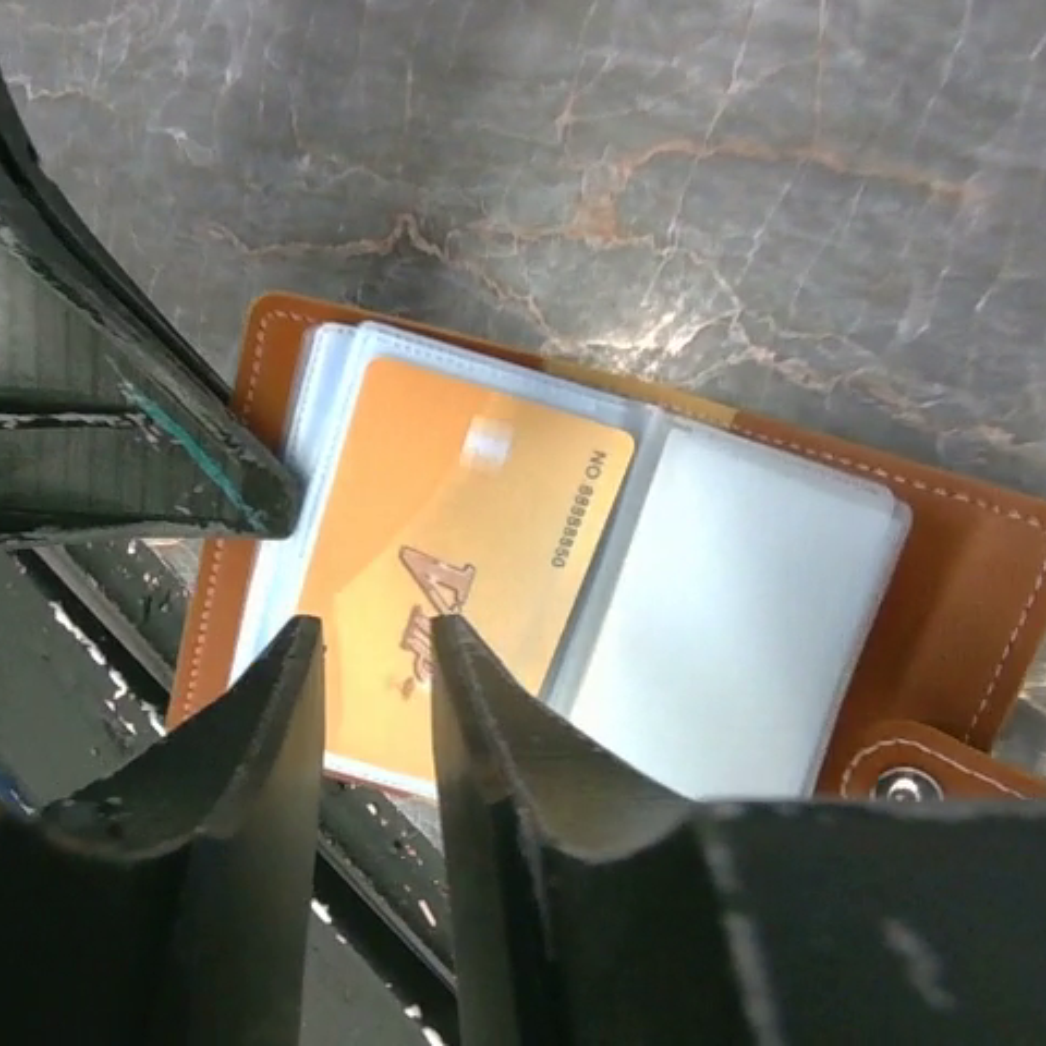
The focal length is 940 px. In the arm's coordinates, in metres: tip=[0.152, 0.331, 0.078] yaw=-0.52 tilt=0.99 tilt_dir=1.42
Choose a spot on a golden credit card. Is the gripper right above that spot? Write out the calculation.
Golden credit card: at (476, 480)
Spot straight below the gripper: (487, 614)
Gap right in the image ~ 0.000 m
Gap up in the image ~ 0.026 m
Image right, in the arm's axes = (cos(yaw), sin(yaw)) = (cos(-0.52), sin(-0.52)) = (0.868, -0.497)
Image up, in the arm's axes = (-sin(yaw), cos(yaw)) = (0.497, 0.868)
Move = gap right * image right + gap up * image up = 0.000 * (0.868, -0.497) + 0.026 * (0.497, 0.868) = (0.013, 0.023) m
Goal = tip + move = (0.152, 0.331) + (0.013, 0.023) = (0.165, 0.354) m
Length of the move = sqrt(0.013**2 + 0.023**2) = 0.026 m
Lined up (within 0.02 m)? 0.026 >= 0.02, so no
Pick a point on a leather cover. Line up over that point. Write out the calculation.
Leather cover: at (990, 556)
Spot straight below the gripper: (487, 614)
Gap right in the image ~ 0.087 m
Gap up in the image ~ 0.012 m
Image right, in the arm's axes = (cos(yaw), sin(yaw)) = (cos(-0.52), sin(-0.52)) = (0.868, -0.497)
Image up, in the arm's axes = (-sin(yaw), cos(yaw)) = (0.497, 0.868)
Move = gap right * image right + gap up * image up = 0.087 * (0.868, -0.497) + 0.012 * (0.497, 0.868) = (0.081, -0.033) m
Goal = tip + move = (0.152, 0.331) + (0.081, -0.033) = (0.233, 0.298) m
Length of the move = sqrt(0.081**2 + (-0.033)**2) = 0.087 m
Lined up before the move (within 0.02 m)? 0.087 >= 0.02, so no
